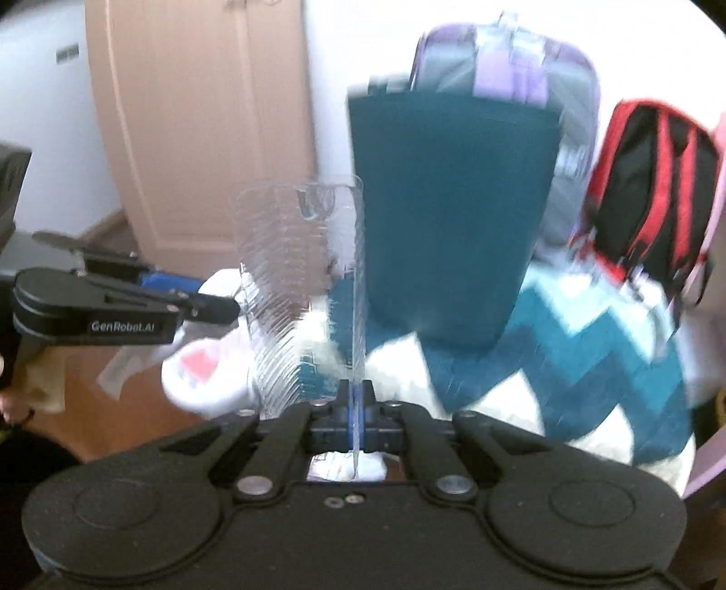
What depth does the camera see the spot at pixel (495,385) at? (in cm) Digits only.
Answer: 38.2
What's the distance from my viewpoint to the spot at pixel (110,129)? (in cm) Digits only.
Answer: 76.2
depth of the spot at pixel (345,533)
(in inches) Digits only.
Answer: 1.8
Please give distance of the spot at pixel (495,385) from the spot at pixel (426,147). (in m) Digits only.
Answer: 0.282
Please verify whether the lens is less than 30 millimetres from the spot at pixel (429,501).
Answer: No.
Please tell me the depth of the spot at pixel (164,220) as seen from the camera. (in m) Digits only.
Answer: 0.992
